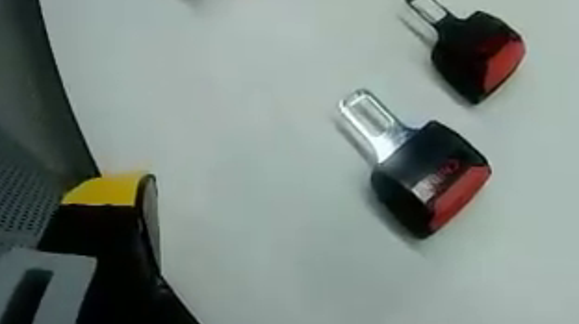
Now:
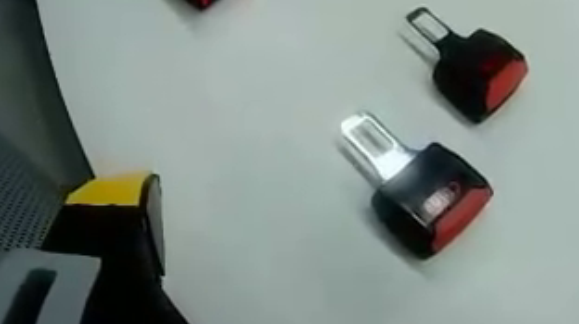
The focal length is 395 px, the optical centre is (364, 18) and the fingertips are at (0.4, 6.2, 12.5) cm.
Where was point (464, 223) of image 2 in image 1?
[464, 201]
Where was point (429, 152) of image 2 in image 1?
[427, 130]
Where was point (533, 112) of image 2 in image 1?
[532, 93]
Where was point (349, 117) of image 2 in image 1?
[348, 96]
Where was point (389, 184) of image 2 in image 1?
[387, 162]
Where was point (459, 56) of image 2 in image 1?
[456, 37]
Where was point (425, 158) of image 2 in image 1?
[424, 136]
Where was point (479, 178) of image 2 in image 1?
[478, 157]
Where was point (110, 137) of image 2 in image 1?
[109, 124]
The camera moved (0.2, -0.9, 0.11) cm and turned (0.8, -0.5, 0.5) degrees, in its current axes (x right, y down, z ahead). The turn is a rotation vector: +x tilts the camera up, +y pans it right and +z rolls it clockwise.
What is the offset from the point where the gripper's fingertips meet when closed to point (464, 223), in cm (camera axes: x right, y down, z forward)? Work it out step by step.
In image 1: (464, 201)
Lens distortion: too large to triangulate
Depth by eye ≈ 18.3 cm
Right of the camera ≈ 5.3 cm
Down from the camera ≈ 10.8 cm
From the fingertips = (right, down, depth) - fingertips = (5.3, 10.8, 18.3) - (0.4, 6.2, 12.5) = (4.9, 4.6, 5.8) cm
Between the fingers? no
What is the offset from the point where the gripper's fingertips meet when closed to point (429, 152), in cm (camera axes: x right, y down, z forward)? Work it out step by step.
In image 1: (427, 130)
Lens distortion: too large to triangulate
Depth by eye ≈ 20.0 cm
Right of the camera ≈ 3.4 cm
Down from the camera ≈ 7.2 cm
From the fingertips = (right, down, depth) - fingertips = (3.4, 7.2, 20.0) - (0.4, 6.2, 12.5) = (3.0, 1.0, 7.5) cm
Between the fingers? no
